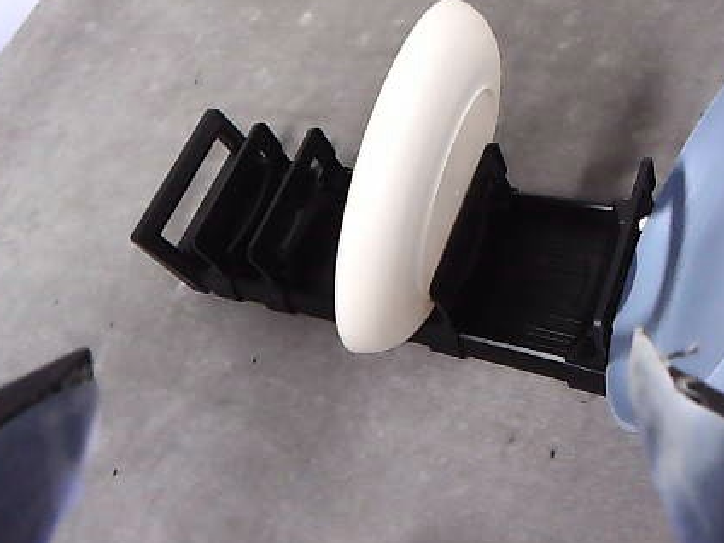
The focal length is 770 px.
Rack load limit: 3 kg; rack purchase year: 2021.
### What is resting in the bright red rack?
The rack is black; it holds a plate.

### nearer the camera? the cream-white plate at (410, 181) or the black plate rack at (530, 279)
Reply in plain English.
Comparing the cream-white plate at (410, 181) and the black plate rack at (530, 279), the smaller distance from the camera belongs to the cream-white plate.

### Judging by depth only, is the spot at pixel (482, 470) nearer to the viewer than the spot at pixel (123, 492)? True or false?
True

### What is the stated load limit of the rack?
The stated load limit of the rack is 3 kg.

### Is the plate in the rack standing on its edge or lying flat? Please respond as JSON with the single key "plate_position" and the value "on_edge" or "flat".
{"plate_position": "on_edge"}

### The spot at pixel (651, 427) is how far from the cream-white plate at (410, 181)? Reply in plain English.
The direct distance between the cream-white plate at (410, 181) and the spot at pixel (651, 427) works out to 22.1cm.

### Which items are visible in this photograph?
The photograph shows a rack, a plate held in it, a blue object at the right edge, parts of the gripper and a grey surface.

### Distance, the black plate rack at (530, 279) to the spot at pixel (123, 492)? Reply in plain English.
The black plate rack at (530, 279) and the spot at pixel (123, 492) sit about 30.7cm from each other.

